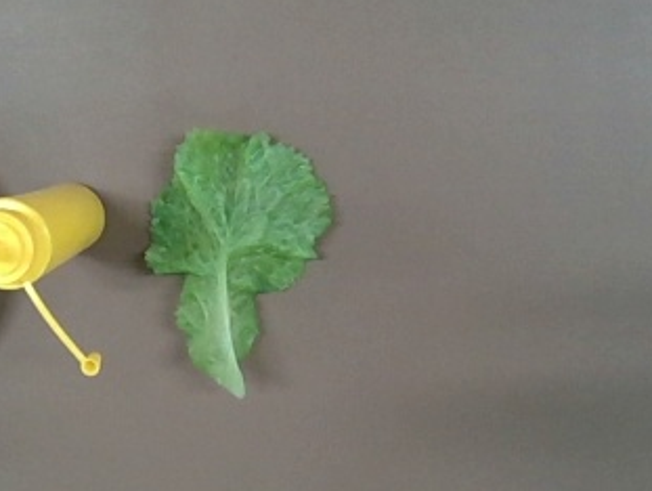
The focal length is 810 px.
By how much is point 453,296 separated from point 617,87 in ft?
0.55

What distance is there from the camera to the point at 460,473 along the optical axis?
57.9 cm

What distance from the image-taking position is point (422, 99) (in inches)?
21.17

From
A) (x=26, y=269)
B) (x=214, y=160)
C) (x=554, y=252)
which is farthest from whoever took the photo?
(x=554, y=252)

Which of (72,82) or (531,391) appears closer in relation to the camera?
(72,82)

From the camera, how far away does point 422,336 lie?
0.56m

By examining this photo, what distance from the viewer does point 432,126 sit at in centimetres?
54.1

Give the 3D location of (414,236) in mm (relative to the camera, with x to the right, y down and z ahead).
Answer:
(57, -6, 552)

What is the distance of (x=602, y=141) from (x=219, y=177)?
0.815 ft

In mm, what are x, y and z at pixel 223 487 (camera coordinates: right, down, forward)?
(-74, 174, 575)

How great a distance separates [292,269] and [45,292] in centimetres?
17.3

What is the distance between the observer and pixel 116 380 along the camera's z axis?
559 mm

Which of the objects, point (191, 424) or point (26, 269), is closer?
point (26, 269)

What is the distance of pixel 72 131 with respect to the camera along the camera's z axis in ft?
1.74

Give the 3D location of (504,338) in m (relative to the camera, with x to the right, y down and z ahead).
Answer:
(0.119, 0.064, 0.565)

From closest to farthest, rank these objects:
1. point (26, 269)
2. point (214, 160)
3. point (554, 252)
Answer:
point (26, 269) → point (214, 160) → point (554, 252)

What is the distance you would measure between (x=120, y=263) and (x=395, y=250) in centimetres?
18.7

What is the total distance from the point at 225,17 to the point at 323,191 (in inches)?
5.10

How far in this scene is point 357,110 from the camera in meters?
0.54

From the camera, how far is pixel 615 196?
1.813 feet

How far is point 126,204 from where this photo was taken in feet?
1.77

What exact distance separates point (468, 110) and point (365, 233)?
0.10 meters

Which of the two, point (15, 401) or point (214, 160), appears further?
point (15, 401)
